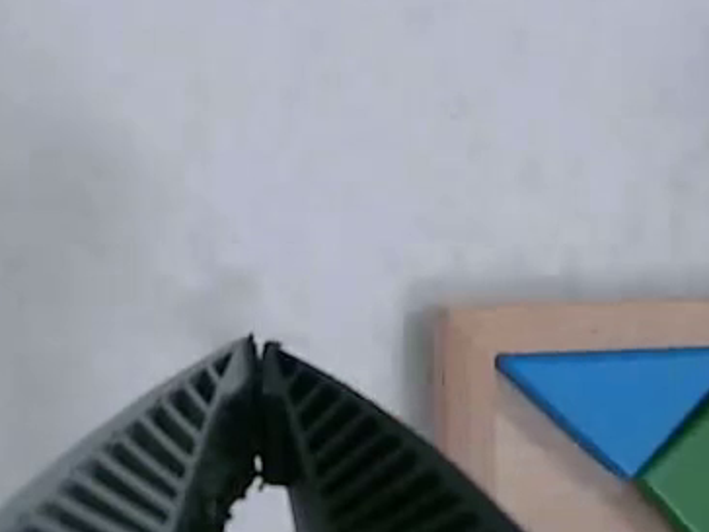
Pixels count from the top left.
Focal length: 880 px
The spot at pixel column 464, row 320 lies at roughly 16.0 centimetres from the camera.
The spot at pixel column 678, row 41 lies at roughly 17.2 centimetres from the camera.
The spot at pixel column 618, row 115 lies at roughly 17.1 centimetres from the camera.
